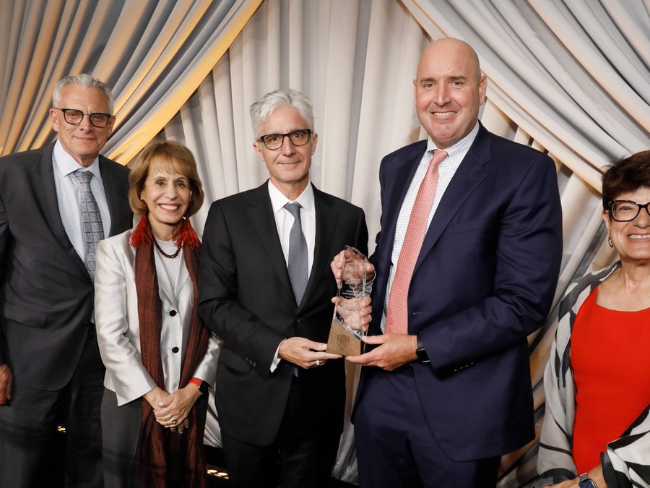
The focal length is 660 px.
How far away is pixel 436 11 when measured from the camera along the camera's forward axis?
2792 mm

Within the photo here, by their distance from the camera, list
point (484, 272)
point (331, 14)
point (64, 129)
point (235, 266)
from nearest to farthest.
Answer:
point (484, 272) < point (235, 266) < point (64, 129) < point (331, 14)

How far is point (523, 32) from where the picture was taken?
2644 millimetres

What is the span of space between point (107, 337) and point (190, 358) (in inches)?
11.9

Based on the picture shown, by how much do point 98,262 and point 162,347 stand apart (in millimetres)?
394

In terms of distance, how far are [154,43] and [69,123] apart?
3.77 ft

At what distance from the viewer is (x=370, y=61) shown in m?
3.05

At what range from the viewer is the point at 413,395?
77.0 inches

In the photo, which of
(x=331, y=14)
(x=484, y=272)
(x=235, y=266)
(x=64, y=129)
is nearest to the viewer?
(x=484, y=272)

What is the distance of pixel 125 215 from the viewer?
2.75m

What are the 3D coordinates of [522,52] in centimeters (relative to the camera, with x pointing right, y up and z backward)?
(81, 78, -267)

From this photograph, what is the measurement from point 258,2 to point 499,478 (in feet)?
8.29

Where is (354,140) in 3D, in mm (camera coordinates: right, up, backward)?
(147, 505, -3206)

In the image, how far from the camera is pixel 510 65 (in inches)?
106

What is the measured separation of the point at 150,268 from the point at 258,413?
25.7 inches

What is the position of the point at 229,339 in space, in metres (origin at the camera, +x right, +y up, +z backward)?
(-0.32, -0.32, -2.18)

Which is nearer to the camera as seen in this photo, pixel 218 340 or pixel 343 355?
pixel 343 355

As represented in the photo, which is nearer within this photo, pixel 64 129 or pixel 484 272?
pixel 484 272

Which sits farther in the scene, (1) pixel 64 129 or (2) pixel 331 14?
(2) pixel 331 14

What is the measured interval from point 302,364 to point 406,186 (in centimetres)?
66

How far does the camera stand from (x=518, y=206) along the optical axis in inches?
73.2

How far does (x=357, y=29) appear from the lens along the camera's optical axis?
315 cm

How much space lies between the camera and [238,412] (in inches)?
86.3
